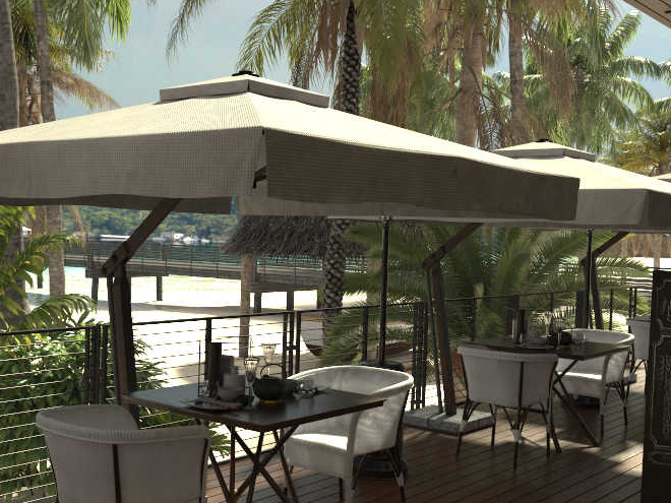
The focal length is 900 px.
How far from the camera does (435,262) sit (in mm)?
7602

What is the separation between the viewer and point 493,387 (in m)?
6.28

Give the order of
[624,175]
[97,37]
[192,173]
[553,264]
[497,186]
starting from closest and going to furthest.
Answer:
1. [192,173]
2. [497,186]
3. [624,175]
4. [553,264]
5. [97,37]

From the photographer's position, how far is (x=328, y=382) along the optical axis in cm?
522

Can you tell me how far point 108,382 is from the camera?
35.6 ft

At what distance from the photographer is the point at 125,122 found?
11.7 ft

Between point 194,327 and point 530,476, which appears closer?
point 530,476

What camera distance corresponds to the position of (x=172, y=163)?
2.94 metres

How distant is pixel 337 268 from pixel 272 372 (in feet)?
30.3

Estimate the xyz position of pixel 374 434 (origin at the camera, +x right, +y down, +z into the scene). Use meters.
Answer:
(0.20, 0.96, 4.74)

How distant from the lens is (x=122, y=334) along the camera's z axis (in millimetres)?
4858

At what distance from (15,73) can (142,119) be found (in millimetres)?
8588

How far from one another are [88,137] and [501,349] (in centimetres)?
434

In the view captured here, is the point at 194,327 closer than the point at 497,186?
No

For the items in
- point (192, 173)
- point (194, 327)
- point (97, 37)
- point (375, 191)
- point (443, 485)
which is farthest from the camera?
point (194, 327)

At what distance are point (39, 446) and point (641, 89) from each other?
4658 cm

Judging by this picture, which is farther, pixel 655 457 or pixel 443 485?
pixel 443 485

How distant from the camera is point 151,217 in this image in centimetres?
474

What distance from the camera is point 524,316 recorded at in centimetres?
710

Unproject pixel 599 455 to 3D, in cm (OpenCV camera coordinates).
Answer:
(191, 148, 667)

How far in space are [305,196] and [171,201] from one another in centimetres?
192

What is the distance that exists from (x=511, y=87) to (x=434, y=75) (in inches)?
946

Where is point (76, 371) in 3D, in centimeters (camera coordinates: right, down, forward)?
(-302, 140, 1035)
